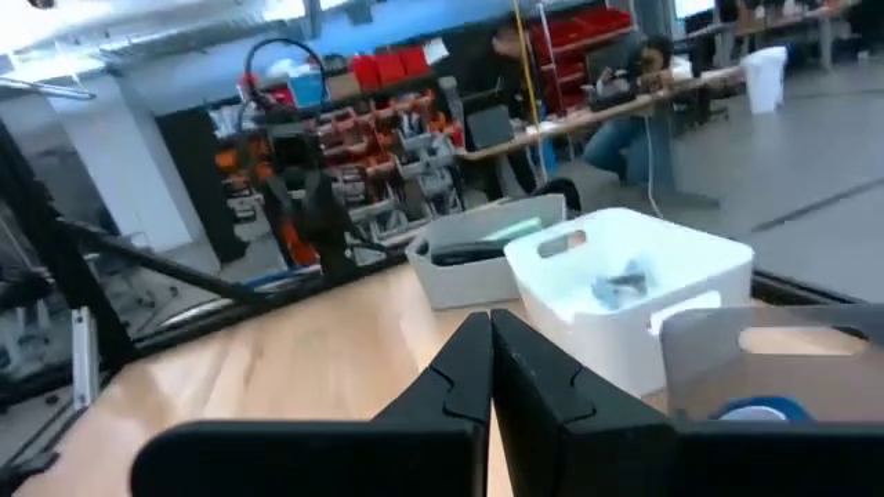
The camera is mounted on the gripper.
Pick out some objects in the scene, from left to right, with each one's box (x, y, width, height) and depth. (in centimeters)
1. red storage bin: [352, 55, 28, 37]; 221.1 cm
2. red storage bin: [374, 52, 32, 35]; 222.9 cm
3. red storage bin: [399, 47, 31, 30]; 224.4 cm
4. gray plastic bin: [406, 195, 160, 116]; 52.2 cm
5. white plastic bin: [506, 208, 248, 188]; 47.8 cm
6. red storage bin: [550, 21, 36, 27]; 451.1 cm
7. blue tape roll: [710, 396, 102, 25]; 23.6 cm
8. white plastic bin: [740, 47, 47, 68]; 392.0 cm

